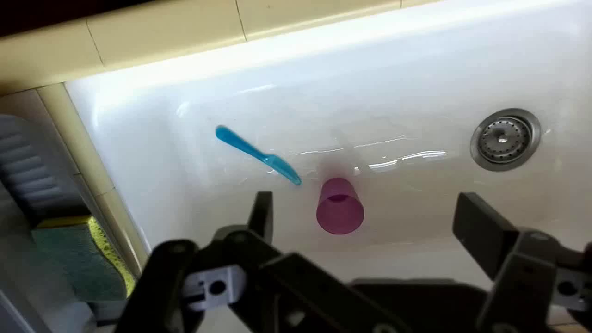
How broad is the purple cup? My estimate is 72 millimetres.
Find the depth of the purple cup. Roughly 550 millimetres from the viewpoint.
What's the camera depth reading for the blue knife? The camera is 591 millimetres from the blue knife.
